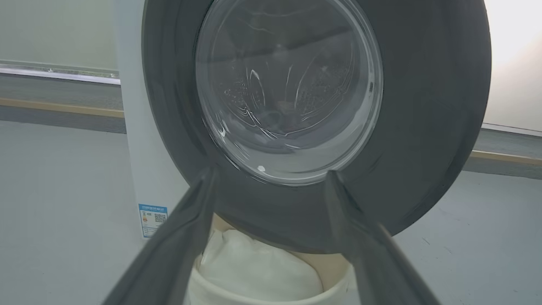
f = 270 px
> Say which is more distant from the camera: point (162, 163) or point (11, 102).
Point (11, 102).
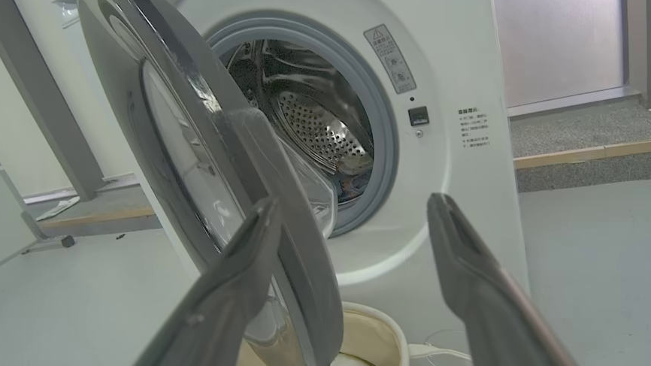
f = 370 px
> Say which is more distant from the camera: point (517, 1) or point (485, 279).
Point (517, 1).
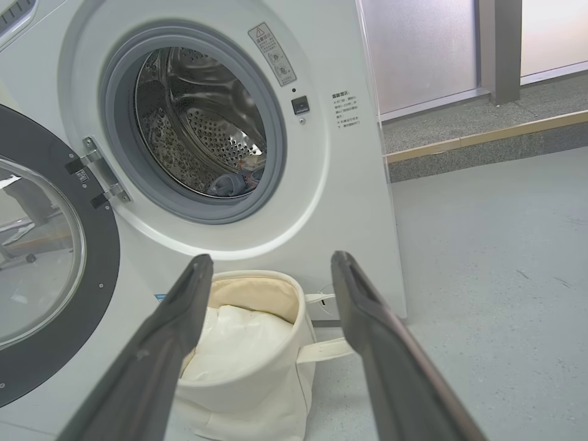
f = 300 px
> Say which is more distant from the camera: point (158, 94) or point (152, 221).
Point (158, 94).
